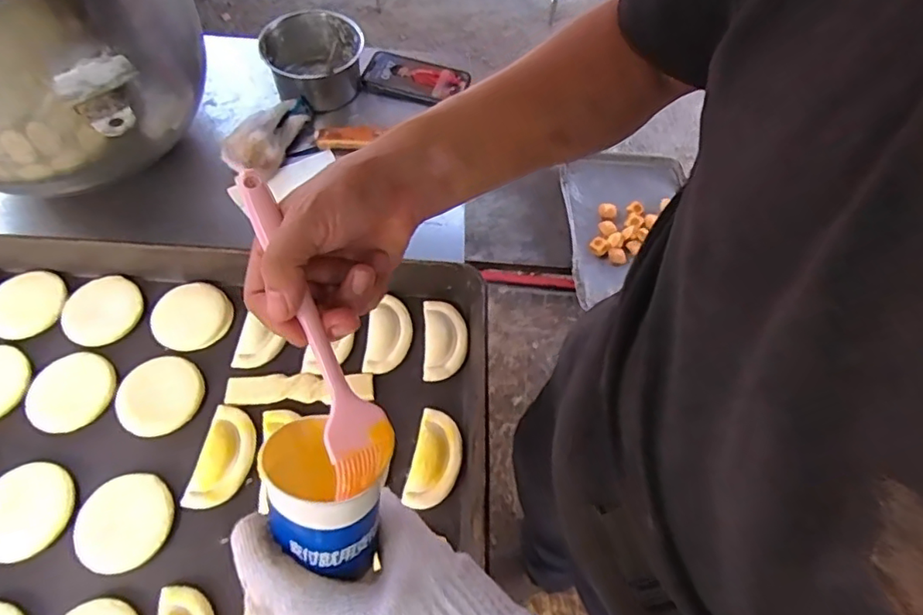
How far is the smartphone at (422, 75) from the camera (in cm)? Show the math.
Edge pixels: (366, 66), (462, 91)
Physical size across the line of sight ≈ 14.4 cm
Size in pixels = sqrt((462 - 366)^2 + (91 - 66)^2) = 99 px
Focal length ≈ 570 px
Depth = focal length * physical size / size in pixels = 570 * 14.4 / 99 = 82.9 cm
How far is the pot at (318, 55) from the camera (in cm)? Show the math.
Edge pixels: (258, 45), (365, 45)
Physical size across the line of sight ≈ 14.5 cm
Size in pixels = 365 - 258 = 107 px
Depth = focal length * physical size / size in pixels = 570 * 14.5 / 107 = 77.2 cm
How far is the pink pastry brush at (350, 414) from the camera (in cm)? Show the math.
Edge pixels: (252, 171), (359, 494)
Physical size across the line of sight ≈ 19.1 cm
Size in pixels = sqrt((359 - 252)^2 + (494 - 171)^2) = 340 px
Depth = focal length * physical size / size in pixels = 570 * 19.1 / 340 = 32.0 cm
